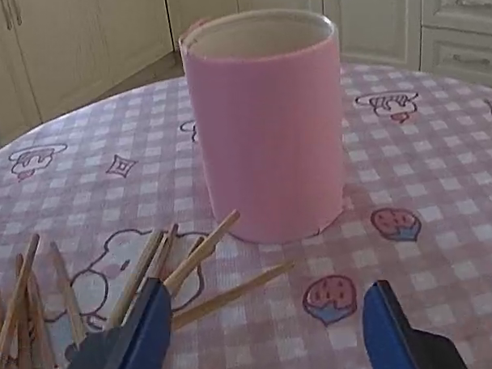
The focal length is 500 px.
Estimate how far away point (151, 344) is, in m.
0.097
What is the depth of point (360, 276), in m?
0.244
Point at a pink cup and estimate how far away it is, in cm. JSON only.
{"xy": [259, 71], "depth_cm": 21.7}
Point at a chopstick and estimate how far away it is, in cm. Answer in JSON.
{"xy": [232, 294], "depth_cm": 23.9}
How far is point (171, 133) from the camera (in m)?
0.387
